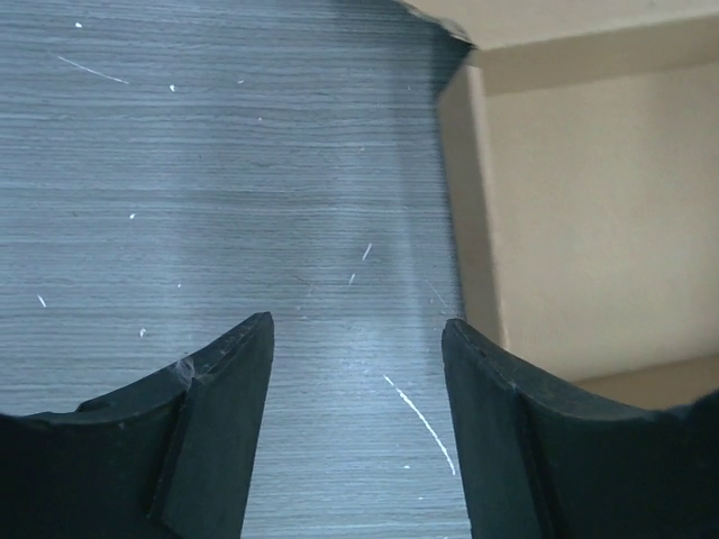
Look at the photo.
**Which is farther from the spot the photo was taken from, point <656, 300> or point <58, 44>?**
point <656, 300>

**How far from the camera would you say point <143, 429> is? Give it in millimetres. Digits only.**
63

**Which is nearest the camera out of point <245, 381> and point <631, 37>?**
point <245, 381>

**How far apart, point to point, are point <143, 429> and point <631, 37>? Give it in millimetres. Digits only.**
254

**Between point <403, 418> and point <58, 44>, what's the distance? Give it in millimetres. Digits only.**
281

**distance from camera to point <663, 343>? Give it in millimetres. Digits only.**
274

